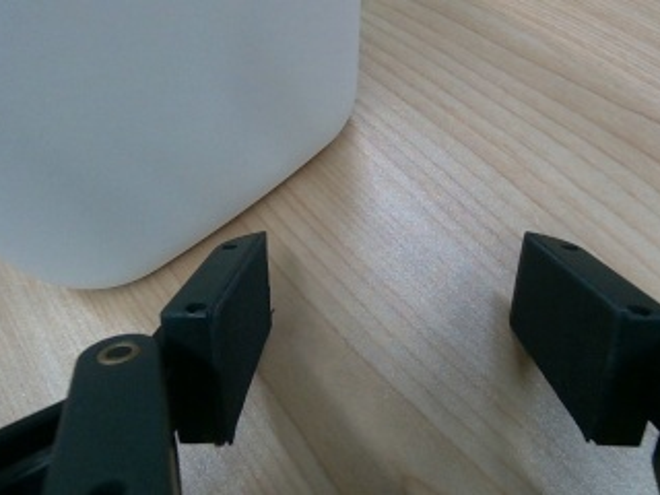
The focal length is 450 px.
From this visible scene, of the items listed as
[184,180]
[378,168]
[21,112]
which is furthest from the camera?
[378,168]

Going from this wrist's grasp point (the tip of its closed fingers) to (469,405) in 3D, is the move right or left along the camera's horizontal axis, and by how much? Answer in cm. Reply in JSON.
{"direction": "right", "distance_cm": 1.8}

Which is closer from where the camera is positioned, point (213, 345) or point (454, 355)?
point (213, 345)

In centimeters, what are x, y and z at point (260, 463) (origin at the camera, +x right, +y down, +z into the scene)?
(-1.5, 4.6, 9.7)

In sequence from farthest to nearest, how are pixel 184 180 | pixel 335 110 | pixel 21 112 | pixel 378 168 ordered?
pixel 378 168
pixel 335 110
pixel 184 180
pixel 21 112

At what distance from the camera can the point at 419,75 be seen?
5.90 inches

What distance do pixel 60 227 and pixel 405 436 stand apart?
3.13 inches

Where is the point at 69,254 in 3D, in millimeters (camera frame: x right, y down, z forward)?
(-50, 1, 87)

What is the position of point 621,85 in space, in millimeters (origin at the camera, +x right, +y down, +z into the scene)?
(95, -53, 141)

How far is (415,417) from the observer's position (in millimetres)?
98

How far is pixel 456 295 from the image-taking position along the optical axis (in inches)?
4.37

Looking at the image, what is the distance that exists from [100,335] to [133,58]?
0.073 m

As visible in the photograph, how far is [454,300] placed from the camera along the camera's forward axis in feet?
0.363

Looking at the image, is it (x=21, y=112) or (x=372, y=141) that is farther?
(x=372, y=141)

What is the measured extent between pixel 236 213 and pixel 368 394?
0.175 feet

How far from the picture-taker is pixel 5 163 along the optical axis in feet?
0.217

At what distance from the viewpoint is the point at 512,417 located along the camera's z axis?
0.096 m

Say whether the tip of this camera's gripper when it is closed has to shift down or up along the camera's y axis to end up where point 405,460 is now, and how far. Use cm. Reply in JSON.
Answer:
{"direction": "down", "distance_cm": 3.9}

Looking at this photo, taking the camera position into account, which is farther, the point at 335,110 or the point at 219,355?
the point at 335,110

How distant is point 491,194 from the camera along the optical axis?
0.409 ft

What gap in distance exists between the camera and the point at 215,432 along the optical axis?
0.231 ft

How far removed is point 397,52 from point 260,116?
3.35 inches

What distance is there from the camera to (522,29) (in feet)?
0.517

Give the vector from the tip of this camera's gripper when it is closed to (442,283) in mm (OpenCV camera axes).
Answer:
(15, 3, 1)

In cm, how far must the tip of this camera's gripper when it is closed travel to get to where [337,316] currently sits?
1.6

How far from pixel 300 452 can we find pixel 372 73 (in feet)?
0.391

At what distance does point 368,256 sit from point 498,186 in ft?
0.142
